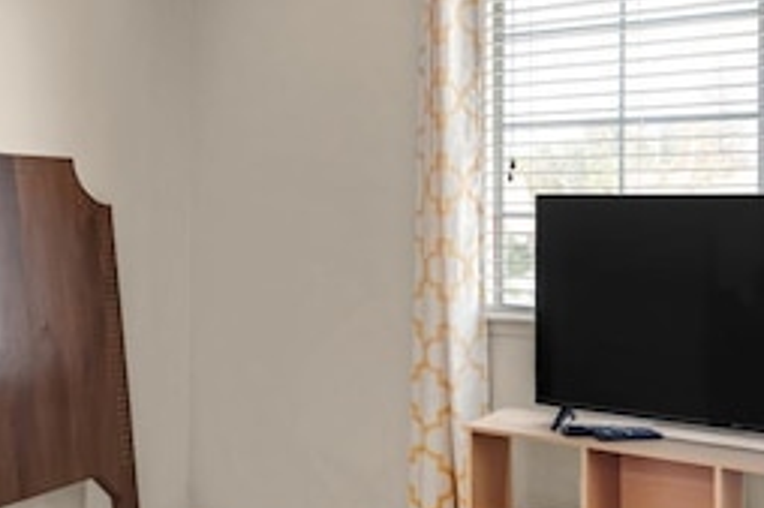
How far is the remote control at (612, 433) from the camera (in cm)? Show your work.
Edge pixels: (562, 431), (662, 434)
True span parallel to the image plane ≈ 27.6 cm
Apparent span = √((662 − 562)² + (434 − 431)²) = 100 px
Focal length ≈ 990 px
Distance = focal length × true span ÷ apparent span = 990 × 27.6 ÷ 100 = 273.2 cm
